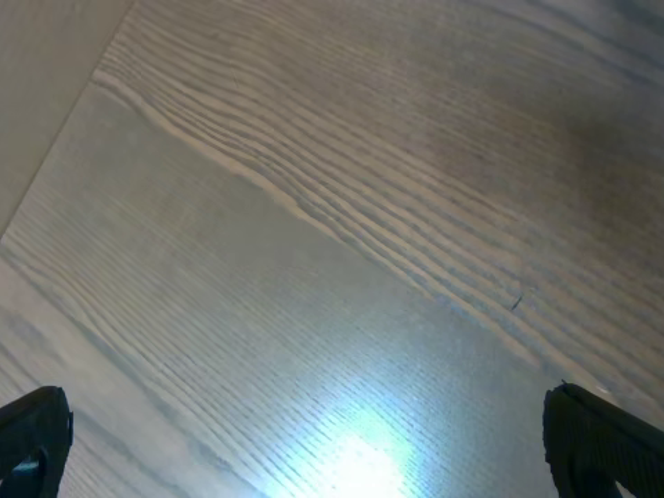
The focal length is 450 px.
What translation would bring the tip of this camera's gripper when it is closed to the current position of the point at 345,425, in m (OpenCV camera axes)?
(0.012, 0.092, 0.226)

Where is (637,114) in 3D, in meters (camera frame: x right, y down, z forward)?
(0.196, -0.087, 0.291)

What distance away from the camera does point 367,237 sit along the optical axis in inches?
13.02

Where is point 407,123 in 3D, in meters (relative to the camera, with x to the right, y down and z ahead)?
(0.055, -0.092, 0.332)

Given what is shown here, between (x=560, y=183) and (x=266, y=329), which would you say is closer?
(x=560, y=183)

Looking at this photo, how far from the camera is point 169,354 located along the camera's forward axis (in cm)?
36.6

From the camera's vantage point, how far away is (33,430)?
7.7 centimetres

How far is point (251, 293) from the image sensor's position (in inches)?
13.83

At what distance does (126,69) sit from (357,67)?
0.220 metres

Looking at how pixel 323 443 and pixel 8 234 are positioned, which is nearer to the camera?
pixel 323 443

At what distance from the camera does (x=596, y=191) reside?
0.961ft

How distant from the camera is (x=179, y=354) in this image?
36.3 centimetres

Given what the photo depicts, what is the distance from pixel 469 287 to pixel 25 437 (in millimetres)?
275

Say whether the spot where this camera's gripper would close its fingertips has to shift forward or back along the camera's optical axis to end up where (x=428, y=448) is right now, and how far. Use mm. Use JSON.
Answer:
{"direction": "forward", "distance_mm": 210}

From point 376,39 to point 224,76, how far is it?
0.131m

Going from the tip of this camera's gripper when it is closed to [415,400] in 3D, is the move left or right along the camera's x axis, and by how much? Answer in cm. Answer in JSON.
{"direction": "right", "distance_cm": 6.1}

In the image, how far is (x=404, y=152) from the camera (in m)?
0.330

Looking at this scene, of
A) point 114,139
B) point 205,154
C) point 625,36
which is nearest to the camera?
point 625,36

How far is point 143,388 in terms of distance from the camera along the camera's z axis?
0.369m

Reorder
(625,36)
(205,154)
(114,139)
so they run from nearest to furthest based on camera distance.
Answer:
(625,36) < (205,154) < (114,139)

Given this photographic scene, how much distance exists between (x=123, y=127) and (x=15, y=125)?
92 mm

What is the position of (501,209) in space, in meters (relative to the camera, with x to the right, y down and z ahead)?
(0.115, -0.027, 0.308)

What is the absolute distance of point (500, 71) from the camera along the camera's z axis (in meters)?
0.317

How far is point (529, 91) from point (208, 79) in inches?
10.05

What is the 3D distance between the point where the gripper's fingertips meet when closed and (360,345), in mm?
233

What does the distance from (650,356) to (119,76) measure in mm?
471

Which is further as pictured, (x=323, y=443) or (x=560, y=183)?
(x=323, y=443)
